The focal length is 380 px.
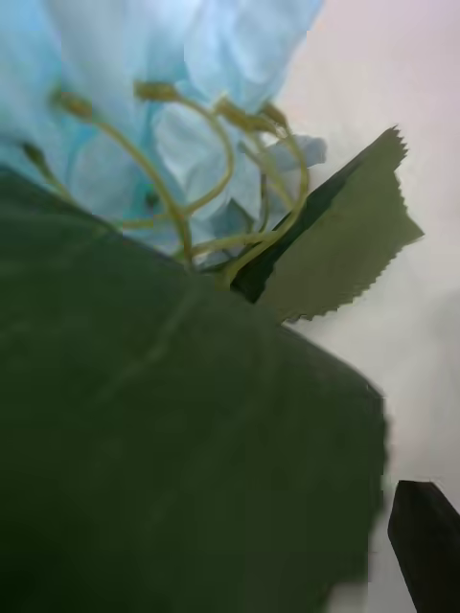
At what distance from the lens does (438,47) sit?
209mm

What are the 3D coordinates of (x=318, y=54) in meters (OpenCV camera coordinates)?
(0.047, -0.132, 0.194)

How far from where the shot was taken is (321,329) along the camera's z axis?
0.156 meters

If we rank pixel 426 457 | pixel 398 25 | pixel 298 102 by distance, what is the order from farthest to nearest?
pixel 398 25 > pixel 298 102 > pixel 426 457

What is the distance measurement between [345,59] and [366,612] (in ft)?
0.815

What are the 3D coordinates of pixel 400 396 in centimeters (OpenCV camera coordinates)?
(7.1, 3.7, 15.4)

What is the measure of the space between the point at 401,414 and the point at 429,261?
0.072m

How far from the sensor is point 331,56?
195 millimetres

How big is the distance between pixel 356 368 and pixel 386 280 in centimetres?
4.3

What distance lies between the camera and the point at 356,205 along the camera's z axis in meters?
0.170

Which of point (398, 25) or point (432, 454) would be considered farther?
point (398, 25)

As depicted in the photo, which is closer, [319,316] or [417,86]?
[319,316]

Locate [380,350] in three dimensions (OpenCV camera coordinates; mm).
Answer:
(65, 18, 158)

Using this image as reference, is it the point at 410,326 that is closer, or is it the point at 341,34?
the point at 410,326

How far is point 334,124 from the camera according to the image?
0.605ft

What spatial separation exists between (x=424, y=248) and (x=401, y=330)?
0.043 metres

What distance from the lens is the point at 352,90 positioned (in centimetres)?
19.2

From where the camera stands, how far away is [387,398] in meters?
0.153

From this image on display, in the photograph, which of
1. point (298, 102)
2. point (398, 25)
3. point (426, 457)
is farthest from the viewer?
point (398, 25)

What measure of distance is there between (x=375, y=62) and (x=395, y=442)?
192 millimetres

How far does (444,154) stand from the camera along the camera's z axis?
19.0 cm

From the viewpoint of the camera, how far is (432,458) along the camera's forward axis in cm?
15.0

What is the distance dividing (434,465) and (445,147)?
155 mm
